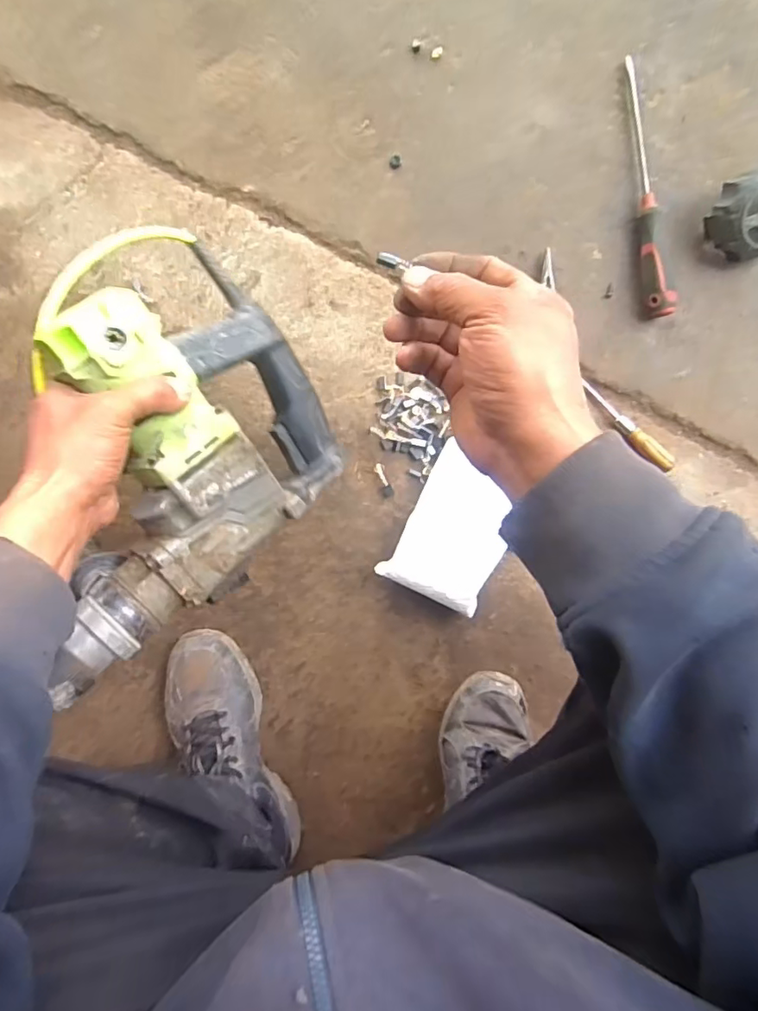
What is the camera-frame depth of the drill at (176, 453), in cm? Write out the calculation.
Edge pixels: (131, 228), (131, 658)
Physical size across the view: about 35.9 cm
Size in pixels = 658 - 228 = 430 px
Focal length: about 550 px
Distance = focal length * physical size / size in pixels = 550 * 35.9 / 430 = 45.9 cm
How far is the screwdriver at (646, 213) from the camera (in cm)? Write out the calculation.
Edge pixels: (625, 57), (661, 318)
Physical size across the view: about 28.2 cm
Size in pixels = sqrt((661 - 625)^2 + (318 - 57)^2) = 263 px
Distance = focal length * physical size / size in pixels = 550 * 28.2 / 263 = 59.0 cm
